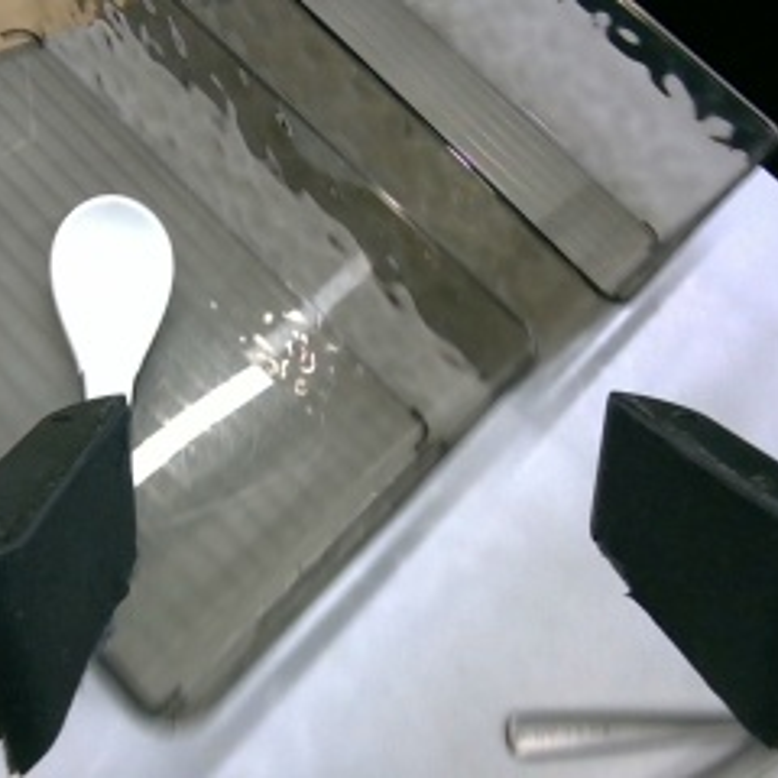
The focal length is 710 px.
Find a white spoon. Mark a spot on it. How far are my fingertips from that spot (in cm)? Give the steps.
Where the fingertips would meet: pixel (371, 436), depth ≈ 11.4 cm
White spoon: pixel (111, 247), depth ≈ 25.4 cm
Forward = object depth − fingertip depth = 25.4 − 11.4 = 14.0 cm
Right of the fingertips ≈ -8.2 cm
Down from the fingertips ≈ -5.9 cm
Total distance = √(forward² + right² + down²) = √(14.0² + (-8.2)² + (-5.9)²) = 17.3 cm
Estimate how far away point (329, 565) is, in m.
0.248
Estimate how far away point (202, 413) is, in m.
0.258
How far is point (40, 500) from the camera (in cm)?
7.2
